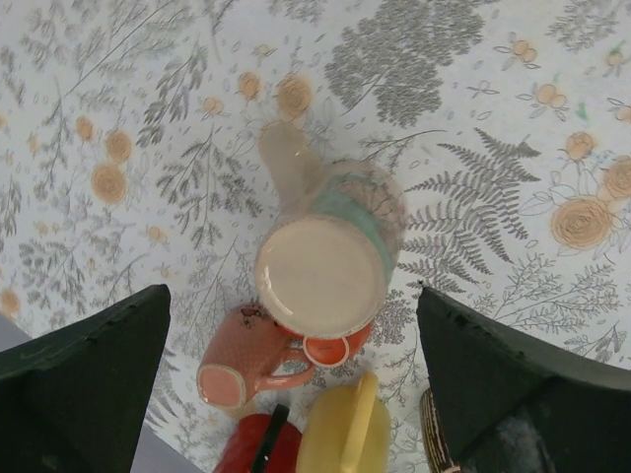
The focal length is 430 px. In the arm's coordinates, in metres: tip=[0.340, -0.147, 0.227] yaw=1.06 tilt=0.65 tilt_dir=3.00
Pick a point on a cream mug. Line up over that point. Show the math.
Cream mug: pixel (327, 253)
Spot straight below the gripper: (331, 238)
Error right in the picture ~ -0.002 m
Error up in the picture ~ -0.009 m
Picture right, in the arm's axes = (cos(yaw), sin(yaw)) = (cos(1.06), sin(1.06)) = (0.489, 0.872)
Picture up, in the arm's axes = (-sin(yaw), cos(yaw)) = (-0.872, 0.489)
Move = error right * picture right + error up * picture up = -0.002 * (0.489, 0.872) + (-0.009) * (-0.872, 0.489) = (0.007, -0.006) m
Target = tip + move = (0.340, -0.147) + (0.007, -0.006) = (0.347, -0.153) m
Distance to move = sqrt(0.007**2 + (-0.006)**2) = 0.009 m
Lined up already (within 0.02 m)? 0.009 < 0.02, so yes
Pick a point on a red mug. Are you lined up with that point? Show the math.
Red mug: pixel (264, 442)
Spot straight below the gripper: (331, 238)
Error right in the picture ~ -0.074 m
Error up in the picture ~ -0.226 m
Picture right, in the arm's axes = (cos(yaw), sin(yaw)) = (cos(1.06), sin(1.06)) = (0.489, 0.872)
Picture up, in the arm's axes = (-sin(yaw), cos(yaw)) = (-0.872, 0.489)
Move = error right * picture right + error up * picture up = -0.074 * (0.489, 0.872) + (-0.226) * (-0.872, 0.489) = (0.161, -0.175) m
Target = tip + move = (0.340, -0.147) + (0.161, -0.175) = (0.501, -0.322) m
Distance to move = sqrt(0.161**2 + (-0.175)**2) = 0.238 m
Lined up (within 0.02 m)? 0.238 >= 0.02, so no
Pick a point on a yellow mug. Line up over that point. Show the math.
Yellow mug: pixel (345, 440)
Spot straight below the gripper: (331, 238)
Error right in the picture ~ 0.002 m
Error up in the picture ~ -0.192 m
Picture right, in the arm's axes = (cos(yaw), sin(yaw)) = (cos(1.06), sin(1.06)) = (0.489, 0.872)
Picture up, in the arm's axes = (-sin(yaw), cos(yaw)) = (-0.872, 0.489)
Move = error right * picture right + error up * picture up = 0.002 * (0.489, 0.872) + (-0.192) * (-0.872, 0.489) = (0.168, -0.092) m
Target = tip + move = (0.340, -0.147) + (0.168, -0.092) = (0.508, -0.239) m
Distance to move = sqrt(0.168**2 + (-0.092)**2) = 0.192 m
Lined up already (within 0.02 m)? 0.192 >= 0.02, so no
